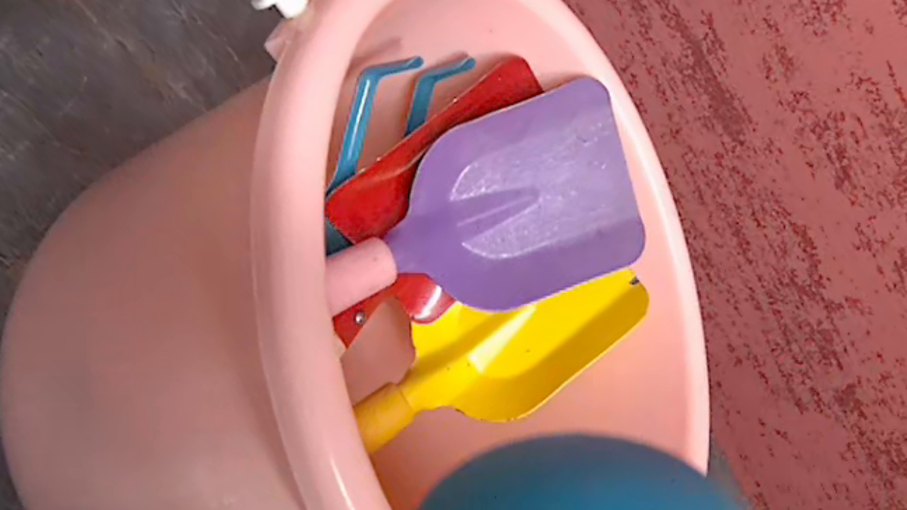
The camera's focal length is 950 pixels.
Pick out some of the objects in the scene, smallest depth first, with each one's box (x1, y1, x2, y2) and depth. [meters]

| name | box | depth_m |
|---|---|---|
| purple toy shovel | [324, 78, 645, 314] | 0.362 |
| yellow toy shovel | [355, 270, 649, 454] | 0.375 |

